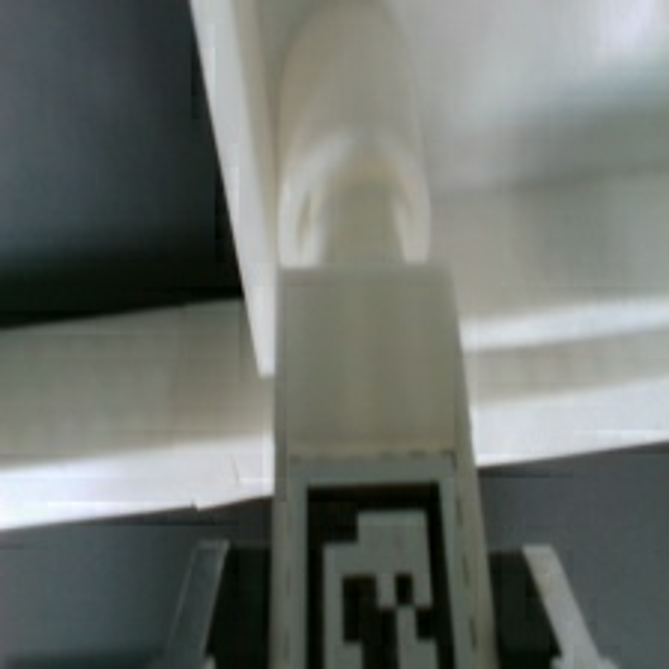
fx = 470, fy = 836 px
Prompt: i need the depth for the spot at pixel (198, 273)
Response: About 146 millimetres.

Prompt: Depth estimate for the spot at pixel (312, 111), please.
Response: About 92 millimetres.

Prompt: Camera-to-spot at pixel (103, 631) range?
Response: About 265 millimetres.

Prompt: Estimate depth: the spot at pixel (613, 246).
Response: About 134 millimetres.

Prompt: Give me the range from the camera to the spot at pixel (150, 461).
Response: About 135 millimetres.

Prompt: Can you measure the spot at pixel (109, 413) to the spot at pixel (52, 219)?
Response: About 34 millimetres.

